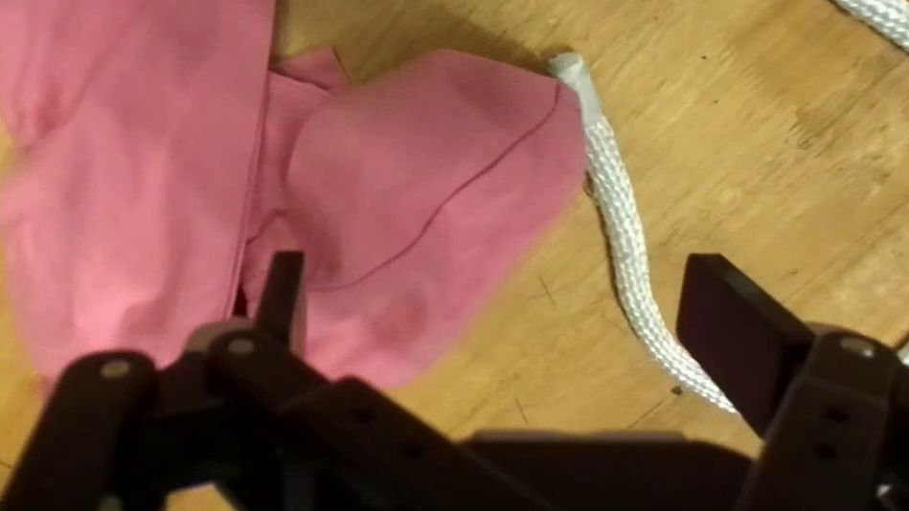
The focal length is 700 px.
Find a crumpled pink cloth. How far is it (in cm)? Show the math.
Pixel: (149, 147)
Opposite edges: (0, 183), (577, 100)
Apparent span = √((577 − 0)² + (183 − 100)²) = 583 px
Actual span ≈ 21.5 cm
Distance from the camera = focal length × actual span ÷ apparent span = 700 × 21.5 ÷ 583 = 25.8 cm
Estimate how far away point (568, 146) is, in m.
0.26
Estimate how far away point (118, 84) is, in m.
0.24
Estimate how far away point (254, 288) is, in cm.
25.2
